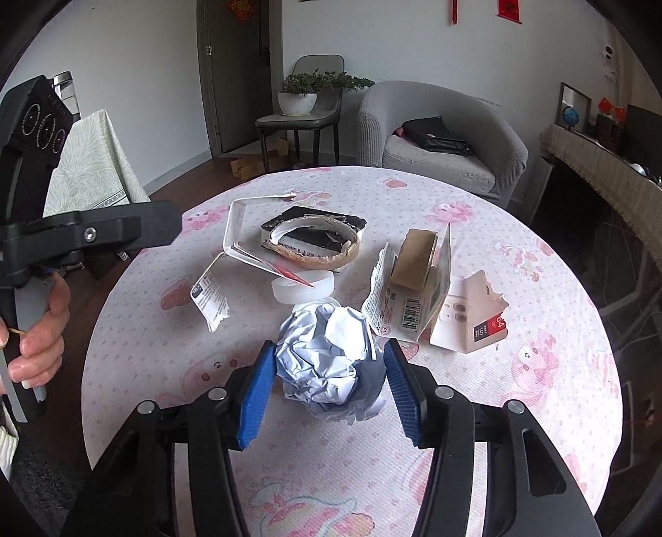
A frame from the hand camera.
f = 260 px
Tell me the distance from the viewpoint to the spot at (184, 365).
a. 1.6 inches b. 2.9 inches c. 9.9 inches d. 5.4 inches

d.

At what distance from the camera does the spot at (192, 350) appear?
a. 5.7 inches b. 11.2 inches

a.

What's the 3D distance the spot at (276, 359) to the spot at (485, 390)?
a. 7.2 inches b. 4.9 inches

b.

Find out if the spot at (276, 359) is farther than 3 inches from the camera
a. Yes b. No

a.

